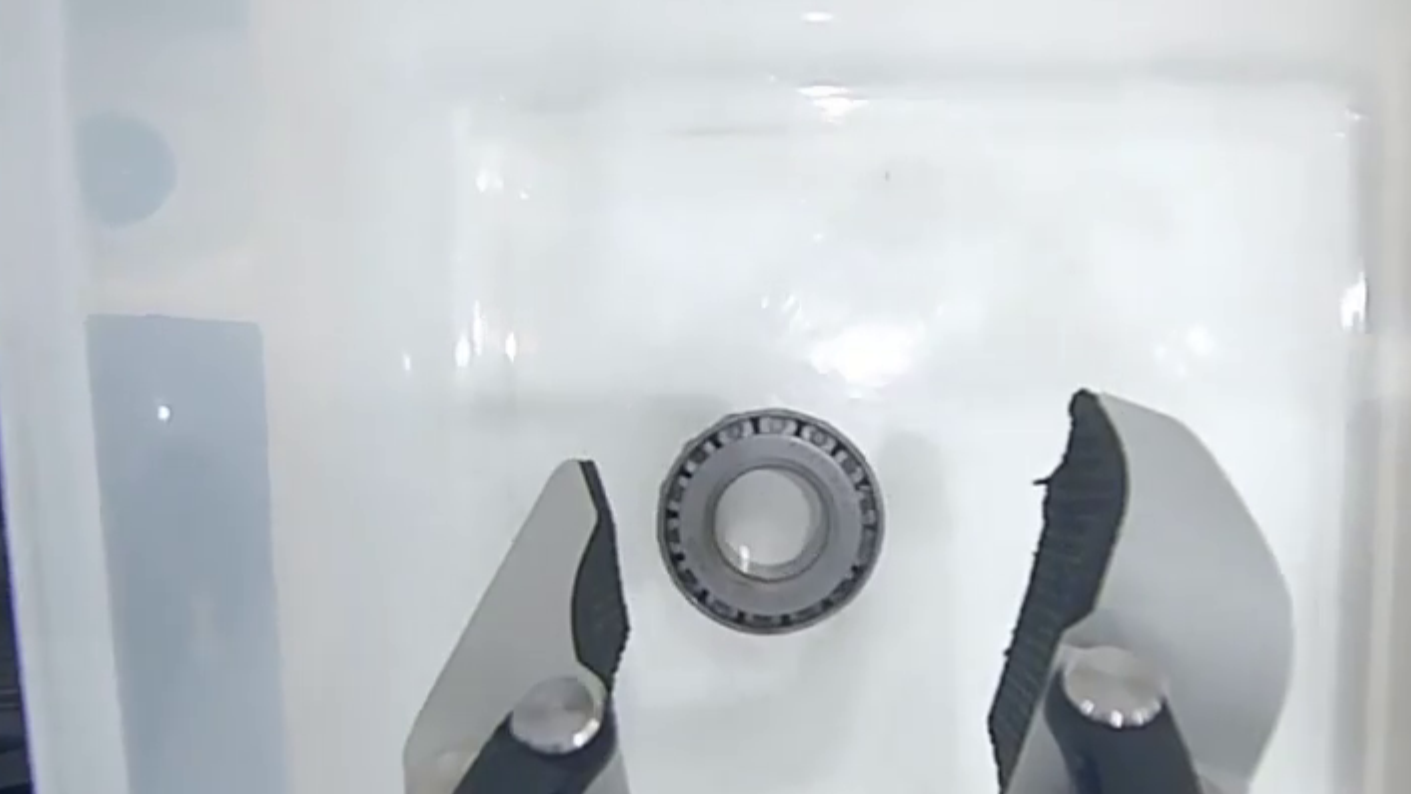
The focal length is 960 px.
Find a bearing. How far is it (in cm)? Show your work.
Pixel: (768, 525)
Edges: (656, 522), (882, 522)
Span in pixels = 882 - 656 = 226 px
Real span: about 3.8 cm
Distance = focal length * real span / span in pixels = 960 * 3.8 / 226 = 16.1 cm
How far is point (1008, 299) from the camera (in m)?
0.176
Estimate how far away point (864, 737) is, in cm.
17.9
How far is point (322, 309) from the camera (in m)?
0.170
